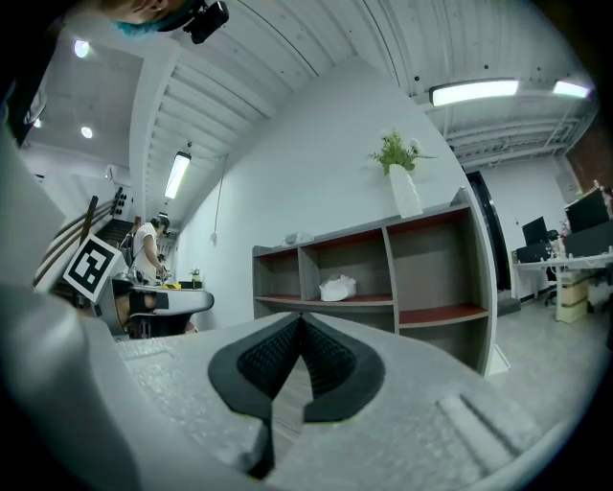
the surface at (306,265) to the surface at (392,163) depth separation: 15 cm
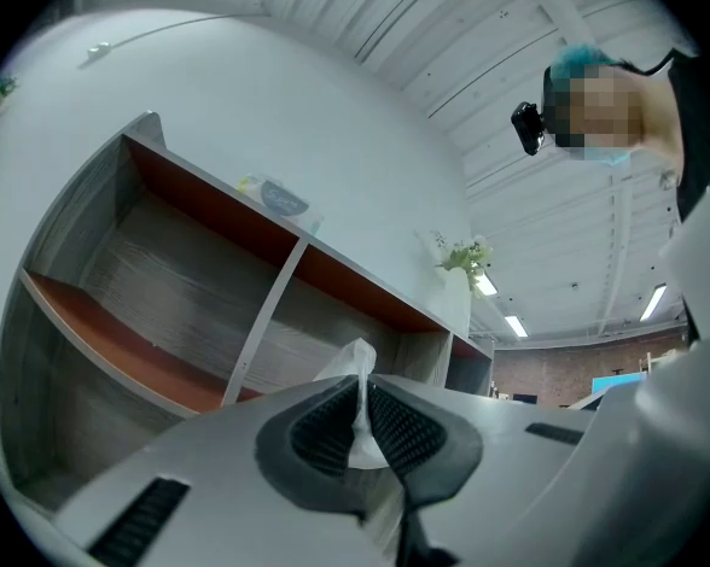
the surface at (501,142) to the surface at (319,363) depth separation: 67 cm
